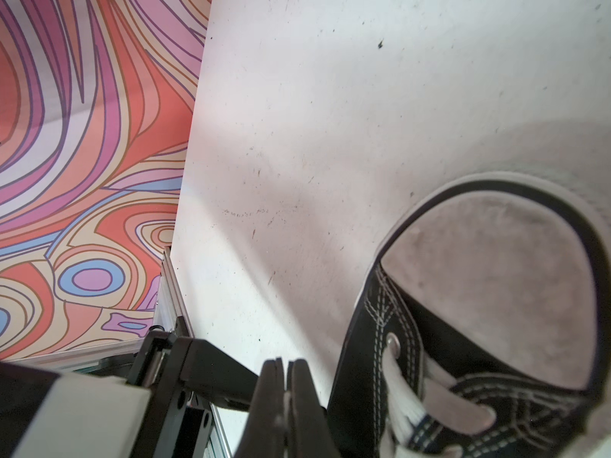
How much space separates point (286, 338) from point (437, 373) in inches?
6.09

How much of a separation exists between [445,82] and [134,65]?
21.18 inches

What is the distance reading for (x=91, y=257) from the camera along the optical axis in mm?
533

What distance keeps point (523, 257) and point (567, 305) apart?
0.014 m

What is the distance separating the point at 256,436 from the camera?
6.1 cm

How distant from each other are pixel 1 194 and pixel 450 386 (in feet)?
2.217

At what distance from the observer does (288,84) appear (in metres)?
0.241

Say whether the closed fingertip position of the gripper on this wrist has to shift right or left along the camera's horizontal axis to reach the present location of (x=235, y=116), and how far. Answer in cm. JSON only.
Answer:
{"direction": "left", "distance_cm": 8.8}

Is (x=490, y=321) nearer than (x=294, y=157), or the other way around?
(x=490, y=321)

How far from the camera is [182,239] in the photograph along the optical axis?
50.6 cm

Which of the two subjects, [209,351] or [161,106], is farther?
[161,106]

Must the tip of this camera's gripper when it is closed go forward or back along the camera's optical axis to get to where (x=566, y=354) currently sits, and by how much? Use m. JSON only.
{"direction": "back", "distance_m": 0.022}

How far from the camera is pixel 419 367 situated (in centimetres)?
10.0

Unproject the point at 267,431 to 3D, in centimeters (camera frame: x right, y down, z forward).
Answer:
(-1.0, 4.6, 6.2)

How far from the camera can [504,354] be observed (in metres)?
0.081

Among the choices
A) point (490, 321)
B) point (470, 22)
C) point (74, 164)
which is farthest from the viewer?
point (74, 164)

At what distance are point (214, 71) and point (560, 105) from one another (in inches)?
17.21

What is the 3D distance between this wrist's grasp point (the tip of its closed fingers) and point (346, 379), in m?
0.059

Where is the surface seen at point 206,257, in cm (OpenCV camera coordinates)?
(-15.6, 4.1, 39.3)

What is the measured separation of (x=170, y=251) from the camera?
610mm

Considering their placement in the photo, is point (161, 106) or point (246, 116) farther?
point (161, 106)

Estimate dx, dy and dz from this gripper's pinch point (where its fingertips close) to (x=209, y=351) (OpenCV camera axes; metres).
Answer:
(-0.049, 0.013, 0.045)

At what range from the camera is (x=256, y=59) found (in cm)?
29.3

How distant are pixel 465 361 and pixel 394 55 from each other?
0.154 m

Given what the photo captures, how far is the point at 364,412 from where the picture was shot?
12.9 cm

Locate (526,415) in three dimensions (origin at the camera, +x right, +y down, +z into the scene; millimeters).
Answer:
(65, 51, 80)

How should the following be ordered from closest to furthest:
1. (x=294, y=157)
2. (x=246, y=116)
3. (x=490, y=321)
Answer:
(x=490, y=321) → (x=294, y=157) → (x=246, y=116)
